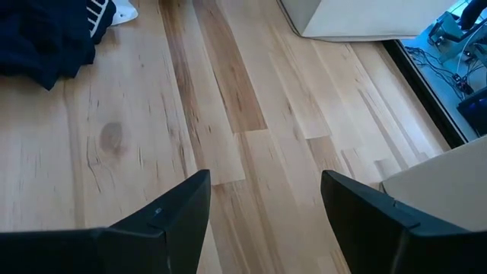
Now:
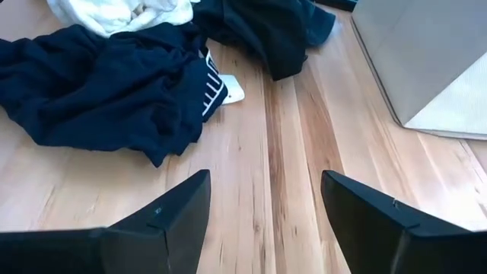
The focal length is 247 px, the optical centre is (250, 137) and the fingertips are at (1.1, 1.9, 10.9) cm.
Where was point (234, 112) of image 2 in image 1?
[130, 31]
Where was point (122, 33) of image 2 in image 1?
out of view
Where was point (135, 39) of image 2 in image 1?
out of view
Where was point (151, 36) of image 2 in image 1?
out of view
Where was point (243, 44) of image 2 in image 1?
out of view
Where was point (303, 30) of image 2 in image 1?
out of view
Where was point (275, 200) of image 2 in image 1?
[186, 107]
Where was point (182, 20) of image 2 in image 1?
out of view
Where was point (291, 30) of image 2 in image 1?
out of view
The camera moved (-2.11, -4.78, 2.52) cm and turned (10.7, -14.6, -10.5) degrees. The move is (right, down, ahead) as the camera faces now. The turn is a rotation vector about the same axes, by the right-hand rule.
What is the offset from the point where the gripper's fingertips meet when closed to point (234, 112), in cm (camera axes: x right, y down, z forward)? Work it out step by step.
Match in image 1: (130, 31)
Lens distortion: small
With the camera's turn undone = (130, 31) rotated by (-10.7, 14.6, 10.5) degrees = (219, 76)
Disparity in y = 76 − 112 = -36 px
Pixels from centre = 76 − 137 = -61 px
Depth = (focal length × move down − pixels from centre × move ahead) ÷ disparity = (247 × (-4.78) − (-61) × 2.52) ÷ (-36) = (-1180.66 − (-153.72)) ÷ (-36) = -1026.94 ÷ (-36) = 28.5 cm
Right of the camera = (x − centre x) × depth ÷ focal length = (234 − 250) × 28.5 ÷ 247 = -1.8 cm
Down from the camera = (y − centre y) × depth ÷ focal length = (112 − 137) × 28.5 ÷ 247 = -2.9 cm
Offset = (right, down, depth) − fingertips = (-1.8, -2.9, 28.5) − (1.1, 1.9, 10.9) = (-2.9, -4.8, 17.6) cm
Between the fingers? no
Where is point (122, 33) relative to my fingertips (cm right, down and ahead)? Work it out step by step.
Match in image 1: out of view, so can't triangulate
Depth by eye ≈ 21.6 cm
Right of the camera = (x − centre x) × depth ÷ focal length = (122 − 250) × 21.6 ÷ 247 = -11.2 cm
Down from the camera = (y − centre y) × depth ÷ focal length = (33 − 137) × 21.6 ÷ 247 = -9.1 cm
Offset = (right, down, depth) − fingertips = (-11.2, -9.1, 21.6) − (1.1, 1.9, 10.9) = (-12.3, -11.0, 10.7) cm
Between the fingers? no
